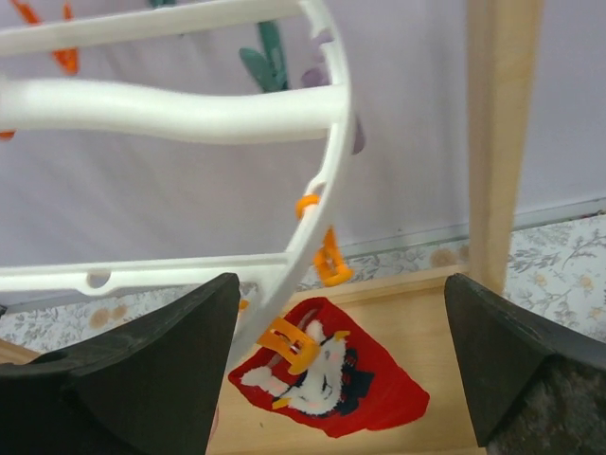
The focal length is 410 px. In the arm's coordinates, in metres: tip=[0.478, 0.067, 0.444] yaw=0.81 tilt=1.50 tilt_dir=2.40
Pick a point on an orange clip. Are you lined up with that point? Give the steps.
Orange clip: at (70, 62)
Where the gripper would land, going straight down: (435, 449)
Gap right in the image ≈ -0.281 m
Gap up in the image ≈ 0.289 m
Image right, in the arm's axes = (cos(yaw), sin(yaw)) = (cos(0.81), sin(0.81)) = (0.689, 0.724)
Image up, in the arm's axes = (-sin(yaw), cos(yaw)) = (-0.724, 0.689)
Move = gap right · image right + gap up · image up = -0.281 · (0.689, 0.724) + 0.289 · (-0.724, 0.689) = (-0.403, -0.004) m
Target = tip + move = (0.478, 0.067) + (-0.403, -0.004) = (0.075, 0.063) m
Distance to move = √((-0.403)² + (-0.004)²) = 0.403 m
Lined up (within 0.02 m)? 0.403 ≥ 0.02, so no
